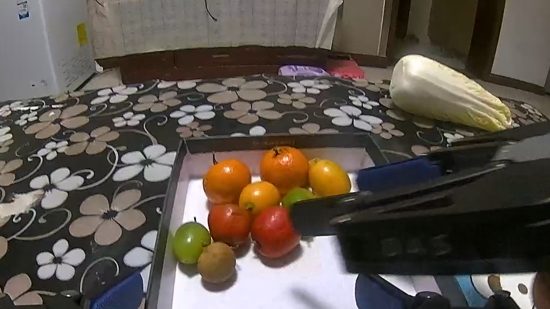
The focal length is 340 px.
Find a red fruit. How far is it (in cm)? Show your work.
Location: (275, 230)
Edge pixels: (263, 211), (284, 256)
Apparent size = sqrt((284 - 263)**2 + (256 - 211)**2) = 50 px
Real size ~ 3.4 cm
Depth = focal length * real size / apparent size = 340 * 3.4 / 50 = 23.1 cm
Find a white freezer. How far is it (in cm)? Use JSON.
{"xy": [13, 31], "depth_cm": 126.4}
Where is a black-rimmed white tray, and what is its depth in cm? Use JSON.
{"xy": [165, 229], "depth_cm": 21.7}
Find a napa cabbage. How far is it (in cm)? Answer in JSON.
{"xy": [448, 94], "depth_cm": 38.6}
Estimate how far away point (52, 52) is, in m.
1.413
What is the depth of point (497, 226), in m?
0.070
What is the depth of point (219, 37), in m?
1.606
